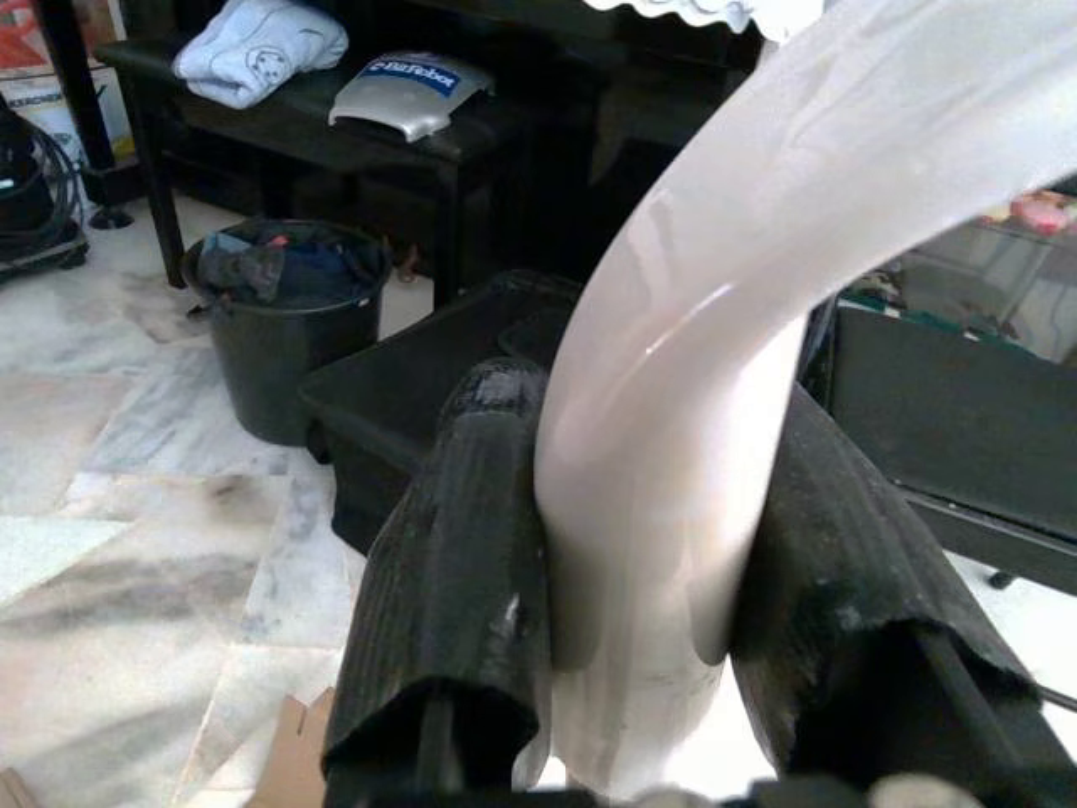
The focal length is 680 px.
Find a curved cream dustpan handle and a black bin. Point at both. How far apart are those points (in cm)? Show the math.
Curved cream dustpan handle: pixel (902, 116), depth ≈ 6.7 cm
Black bin: pixel (271, 344), depth ≈ 89.8 cm
Difference in the image plane ≈ 39.5 cm
Depth difference = 89.8 − 6.7 = 83.1 cm
Total distance = √(difference in the image plane² + depth difference²) = √(39.5² + 83.1²) = 92.0 cm
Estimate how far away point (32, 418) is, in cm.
101.0
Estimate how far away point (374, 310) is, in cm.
95.8
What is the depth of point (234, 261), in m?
0.93
